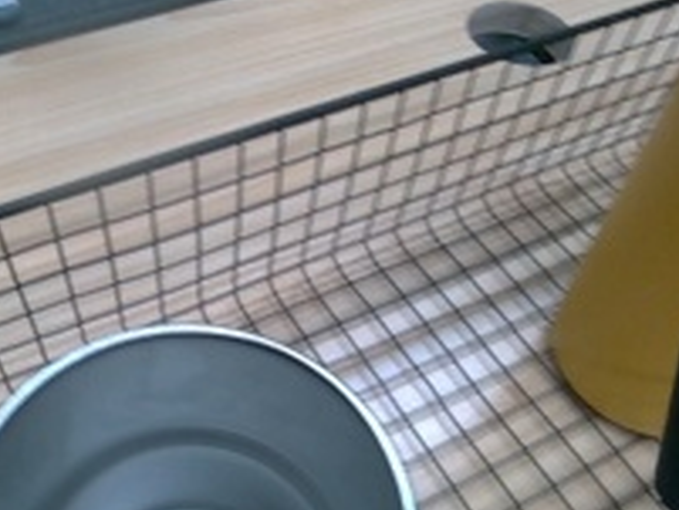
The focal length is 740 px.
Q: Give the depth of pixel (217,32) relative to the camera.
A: 338 millimeters.
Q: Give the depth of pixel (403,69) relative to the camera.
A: 339 millimeters.
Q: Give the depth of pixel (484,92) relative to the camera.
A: 336 millimeters.
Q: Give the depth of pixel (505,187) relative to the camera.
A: 299 millimeters.
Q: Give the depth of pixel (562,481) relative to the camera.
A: 225 millimeters.
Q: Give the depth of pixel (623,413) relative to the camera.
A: 231 millimeters.
